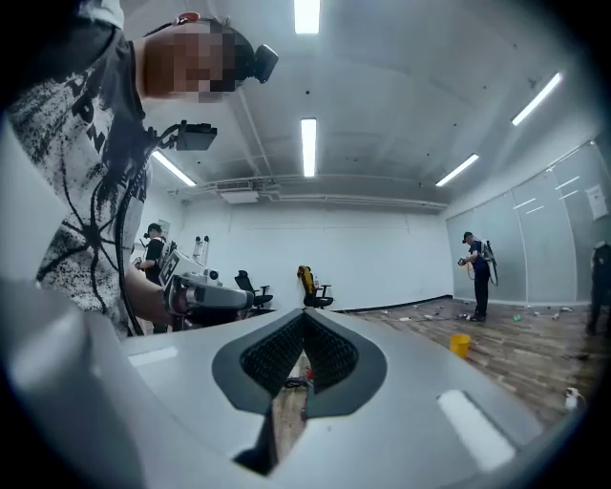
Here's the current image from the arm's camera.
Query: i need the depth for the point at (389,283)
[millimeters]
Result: 3420
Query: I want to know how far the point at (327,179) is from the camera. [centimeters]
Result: 361.2
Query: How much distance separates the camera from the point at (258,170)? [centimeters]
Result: 319.8
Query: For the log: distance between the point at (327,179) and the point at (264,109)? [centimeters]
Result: 221.1
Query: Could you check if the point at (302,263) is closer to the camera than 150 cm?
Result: No
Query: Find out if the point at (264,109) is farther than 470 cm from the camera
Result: No
